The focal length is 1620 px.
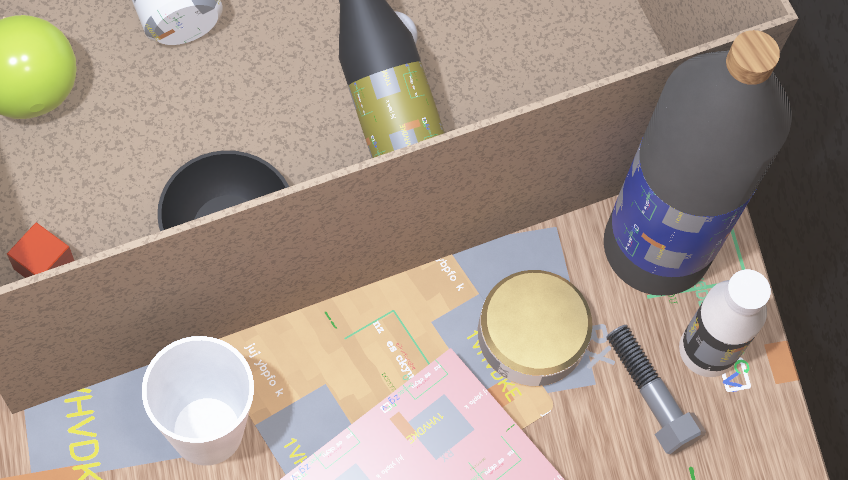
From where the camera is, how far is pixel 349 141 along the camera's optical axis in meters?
1.305

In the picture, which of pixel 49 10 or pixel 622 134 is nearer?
pixel 622 134

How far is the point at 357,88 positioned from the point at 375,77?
1.9cm

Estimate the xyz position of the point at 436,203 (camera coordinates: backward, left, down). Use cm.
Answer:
(-116.3, -0.9, -2.6)

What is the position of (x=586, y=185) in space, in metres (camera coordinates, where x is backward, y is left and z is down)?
(-1.255, -0.126, -0.042)

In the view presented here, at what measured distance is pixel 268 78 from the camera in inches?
52.08

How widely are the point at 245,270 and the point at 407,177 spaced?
135 mm

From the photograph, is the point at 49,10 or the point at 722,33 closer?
the point at 722,33

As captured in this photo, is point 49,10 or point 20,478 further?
point 49,10

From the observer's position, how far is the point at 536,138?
3.702ft

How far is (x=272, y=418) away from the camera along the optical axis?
1213mm

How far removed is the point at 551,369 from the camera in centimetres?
120.6

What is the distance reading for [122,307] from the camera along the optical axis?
1104 mm

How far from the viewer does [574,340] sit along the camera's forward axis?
1.215 m

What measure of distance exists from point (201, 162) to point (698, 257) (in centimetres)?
38.9

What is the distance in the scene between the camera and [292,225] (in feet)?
3.589

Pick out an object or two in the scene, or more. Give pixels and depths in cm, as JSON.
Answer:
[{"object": "cube", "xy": [38, 252], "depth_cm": 121.6}, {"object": "bottle", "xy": [725, 324], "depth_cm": 116.0}]

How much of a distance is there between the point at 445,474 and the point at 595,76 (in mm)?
372
